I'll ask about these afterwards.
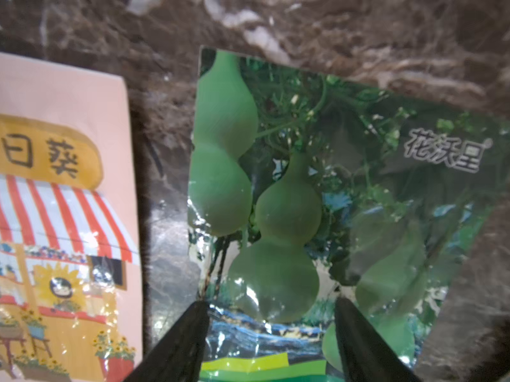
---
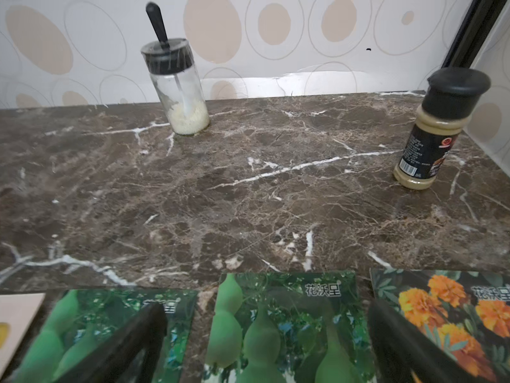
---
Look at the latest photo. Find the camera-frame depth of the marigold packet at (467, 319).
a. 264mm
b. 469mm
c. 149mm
c
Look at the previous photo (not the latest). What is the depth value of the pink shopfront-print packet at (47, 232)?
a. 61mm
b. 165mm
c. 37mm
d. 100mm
d
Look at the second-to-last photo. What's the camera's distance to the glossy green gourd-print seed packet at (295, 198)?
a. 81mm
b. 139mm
a
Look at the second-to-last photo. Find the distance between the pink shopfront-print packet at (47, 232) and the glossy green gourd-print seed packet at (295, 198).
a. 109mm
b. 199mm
a
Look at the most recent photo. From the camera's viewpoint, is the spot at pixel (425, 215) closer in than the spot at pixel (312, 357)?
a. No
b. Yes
a
